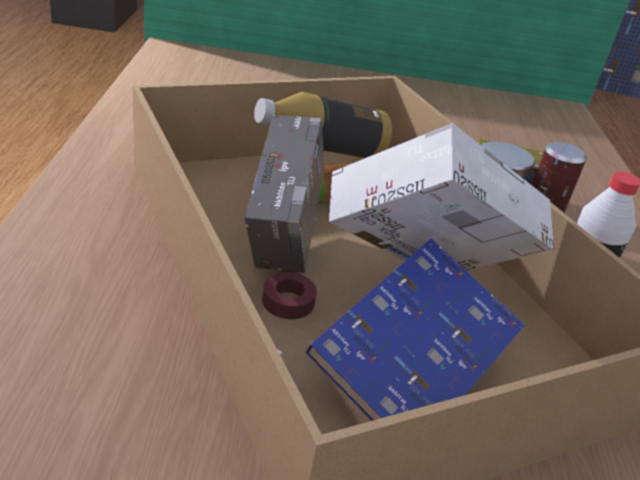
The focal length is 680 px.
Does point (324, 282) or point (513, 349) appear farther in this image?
point (324, 282)

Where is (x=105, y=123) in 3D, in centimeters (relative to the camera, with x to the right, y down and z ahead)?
(-33.1, -18.0, 104.5)

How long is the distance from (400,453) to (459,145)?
285 millimetres

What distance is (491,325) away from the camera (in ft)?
2.22

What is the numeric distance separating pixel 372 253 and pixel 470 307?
200mm

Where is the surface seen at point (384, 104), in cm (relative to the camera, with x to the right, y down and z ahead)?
(10.1, -21.3, 106.3)

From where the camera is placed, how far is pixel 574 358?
29.25 inches

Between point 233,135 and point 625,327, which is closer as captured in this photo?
point 625,327

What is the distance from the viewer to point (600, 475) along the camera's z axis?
2.033 feet

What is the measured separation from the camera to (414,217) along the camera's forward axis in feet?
2.24

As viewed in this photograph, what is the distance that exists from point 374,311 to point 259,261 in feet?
0.62

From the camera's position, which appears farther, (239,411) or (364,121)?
(364,121)

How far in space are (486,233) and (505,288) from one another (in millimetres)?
153

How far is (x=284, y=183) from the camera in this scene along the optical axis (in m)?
0.75

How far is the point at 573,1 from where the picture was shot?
1297 mm

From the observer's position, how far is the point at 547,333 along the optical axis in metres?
0.77

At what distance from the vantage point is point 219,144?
0.98 metres

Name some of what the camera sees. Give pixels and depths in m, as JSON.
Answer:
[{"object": "box", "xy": [442, 201], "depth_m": 0.646}, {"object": "bottle", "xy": [337, 122], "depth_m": 0.852}]
